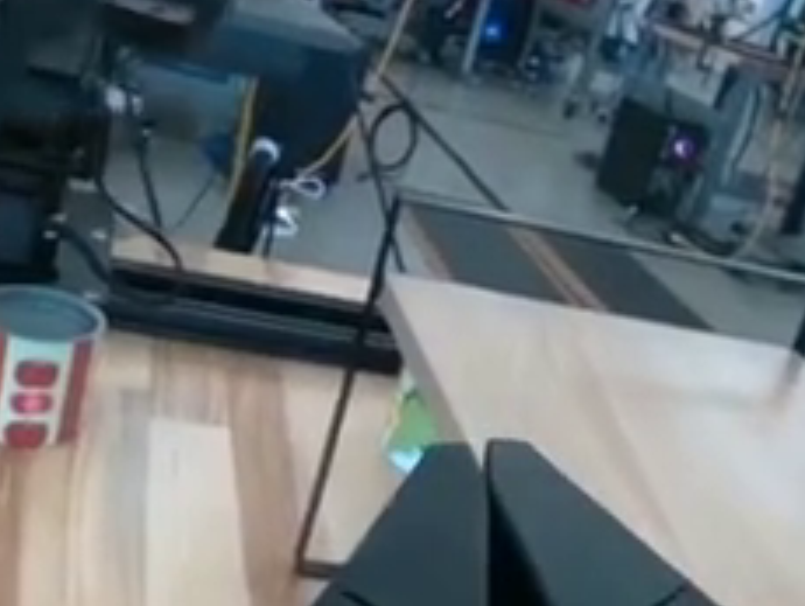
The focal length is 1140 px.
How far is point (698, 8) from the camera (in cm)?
508.6
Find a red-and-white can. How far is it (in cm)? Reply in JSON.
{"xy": [40, 327], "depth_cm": 54.7}
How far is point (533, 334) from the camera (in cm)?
44.8
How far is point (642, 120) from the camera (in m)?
4.74
